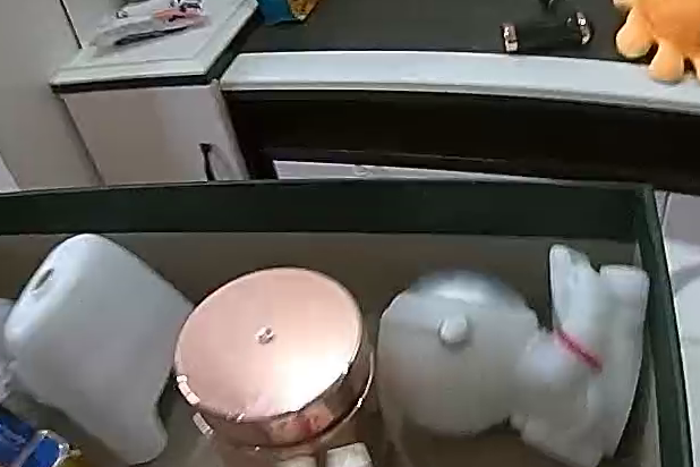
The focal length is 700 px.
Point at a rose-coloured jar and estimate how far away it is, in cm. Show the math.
Location: (272, 357)
Edge pixels: (196, 420), (369, 340)
Span in pixels = sqrt((369 - 196)^2 + (420 - 340)^2) = 191 px
Actual span ≈ 4.1 cm
Depth = focal length * actual span / span in pixels = 700 * 4.1 / 191 = 15.0 cm
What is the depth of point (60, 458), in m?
0.189
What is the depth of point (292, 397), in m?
0.145
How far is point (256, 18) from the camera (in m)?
1.036
